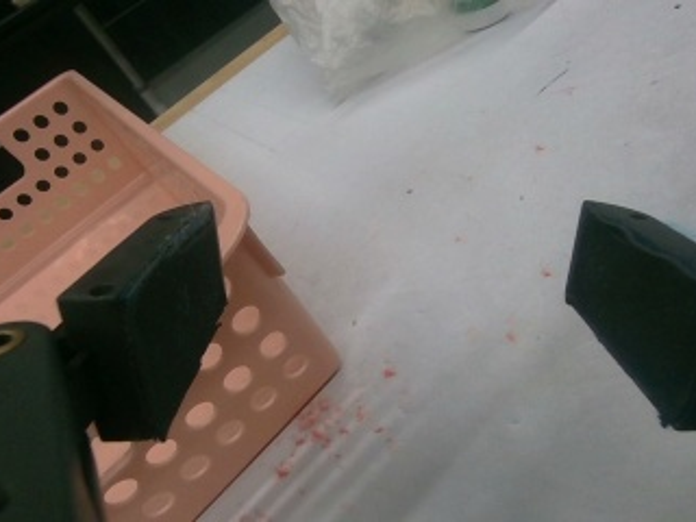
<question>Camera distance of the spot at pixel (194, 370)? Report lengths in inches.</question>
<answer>Approximately 3.6 in</answer>
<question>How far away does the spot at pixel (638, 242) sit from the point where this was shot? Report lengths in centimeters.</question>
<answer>Approximately 8.3 cm</answer>
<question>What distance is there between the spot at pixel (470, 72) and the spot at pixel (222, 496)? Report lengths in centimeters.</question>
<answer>Approximately 25.2 cm</answer>
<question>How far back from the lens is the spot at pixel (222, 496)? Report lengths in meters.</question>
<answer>Approximately 0.169 m</answer>
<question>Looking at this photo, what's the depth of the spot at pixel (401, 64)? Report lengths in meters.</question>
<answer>Approximately 0.308 m</answer>
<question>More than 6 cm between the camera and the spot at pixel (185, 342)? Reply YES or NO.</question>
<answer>YES</answer>
